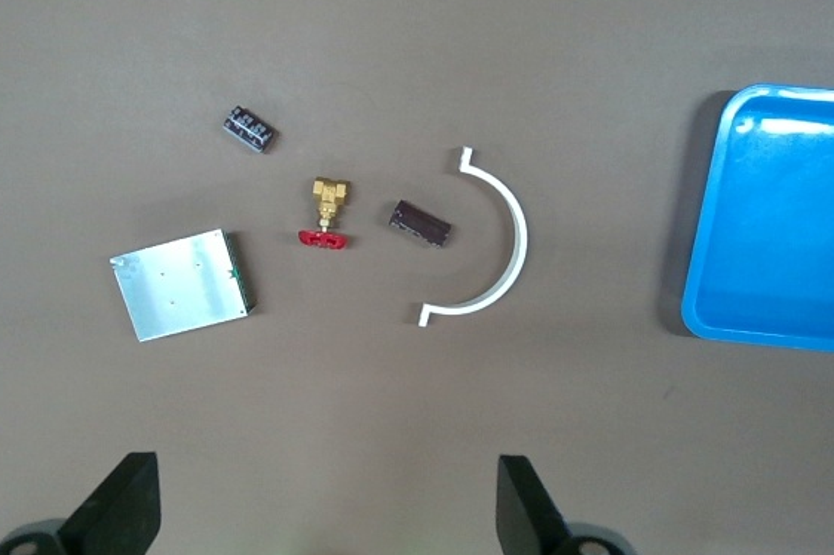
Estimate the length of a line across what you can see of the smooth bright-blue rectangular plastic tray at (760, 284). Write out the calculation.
True size: about 26.6 cm
Opposite edges: (758, 85), (758, 343)
Size in the image = 343 - 85 = 258 px
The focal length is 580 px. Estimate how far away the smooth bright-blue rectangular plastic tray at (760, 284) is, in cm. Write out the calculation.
Distance = focal length * true size / size in the image = 580 * 26.6 / 258 = 59.8 cm
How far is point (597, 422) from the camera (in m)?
0.670
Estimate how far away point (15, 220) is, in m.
0.656
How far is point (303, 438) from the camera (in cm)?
69.2
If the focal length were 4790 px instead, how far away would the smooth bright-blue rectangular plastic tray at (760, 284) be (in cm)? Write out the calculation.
Distance = focal length * true size / size in the image = 4790 * 26.6 / 258 = 493.9 cm
